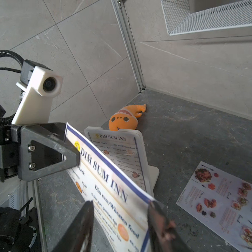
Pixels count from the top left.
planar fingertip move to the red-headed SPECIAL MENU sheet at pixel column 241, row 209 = Right 26 centimetres and down 21 centimetres.
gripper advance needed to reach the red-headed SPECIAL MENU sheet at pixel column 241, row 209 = 14 centimetres.
